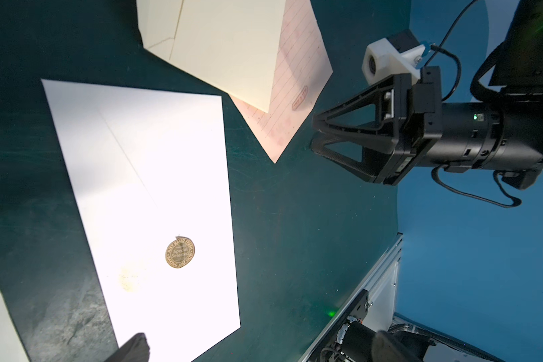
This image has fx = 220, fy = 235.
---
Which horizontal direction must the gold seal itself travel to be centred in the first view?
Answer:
Right.
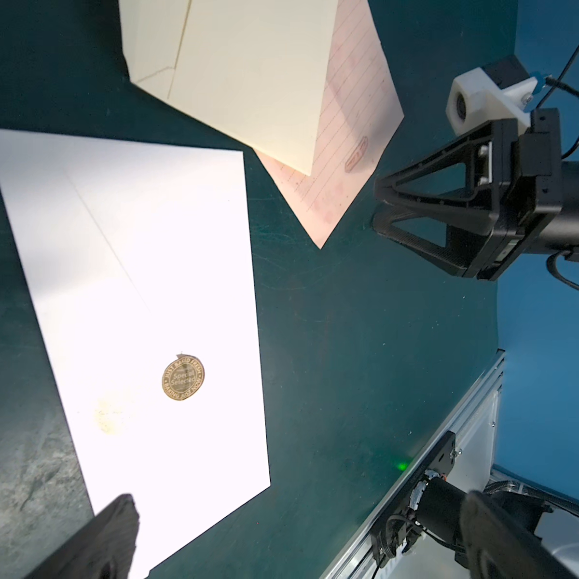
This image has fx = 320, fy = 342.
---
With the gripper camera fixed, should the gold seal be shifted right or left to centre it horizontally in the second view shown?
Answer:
Right.
